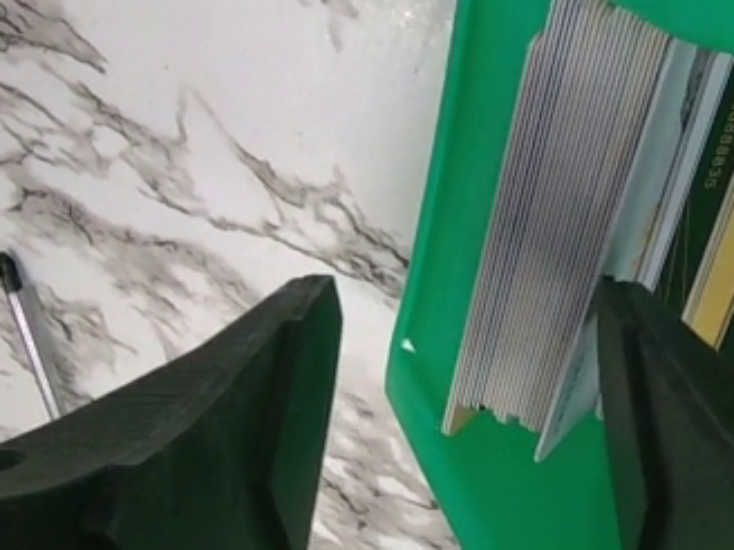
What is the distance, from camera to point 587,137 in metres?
0.139

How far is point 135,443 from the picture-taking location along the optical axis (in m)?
0.084

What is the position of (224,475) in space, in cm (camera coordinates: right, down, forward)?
(-1.4, 2.0, 9.3)

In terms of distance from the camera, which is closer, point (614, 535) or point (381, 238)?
point (614, 535)

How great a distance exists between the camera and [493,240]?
6.14 inches

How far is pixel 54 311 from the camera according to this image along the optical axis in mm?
282

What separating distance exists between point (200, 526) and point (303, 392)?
0.122ft

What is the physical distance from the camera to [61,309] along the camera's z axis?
280 mm

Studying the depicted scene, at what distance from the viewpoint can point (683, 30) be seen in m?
0.108

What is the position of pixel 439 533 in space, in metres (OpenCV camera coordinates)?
(0.023, 0.077, 0.271)

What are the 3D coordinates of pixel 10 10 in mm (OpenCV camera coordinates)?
(-90, -68, 232)

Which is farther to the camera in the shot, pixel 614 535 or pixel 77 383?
pixel 77 383

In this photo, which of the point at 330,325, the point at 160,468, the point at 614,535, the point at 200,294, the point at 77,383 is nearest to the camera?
the point at 160,468

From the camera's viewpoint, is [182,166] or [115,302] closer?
[182,166]

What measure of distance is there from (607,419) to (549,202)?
0.038 meters

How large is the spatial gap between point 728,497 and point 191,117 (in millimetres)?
189

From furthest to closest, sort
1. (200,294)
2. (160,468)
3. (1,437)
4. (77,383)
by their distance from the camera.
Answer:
(1,437) > (77,383) > (200,294) > (160,468)

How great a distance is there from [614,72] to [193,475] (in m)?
0.088

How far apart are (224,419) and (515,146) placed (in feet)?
0.247

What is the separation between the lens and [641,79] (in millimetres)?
131

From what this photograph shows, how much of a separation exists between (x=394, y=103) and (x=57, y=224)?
11.2cm

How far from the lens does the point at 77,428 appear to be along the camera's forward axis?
8.9cm

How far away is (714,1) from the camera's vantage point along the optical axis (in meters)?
0.104
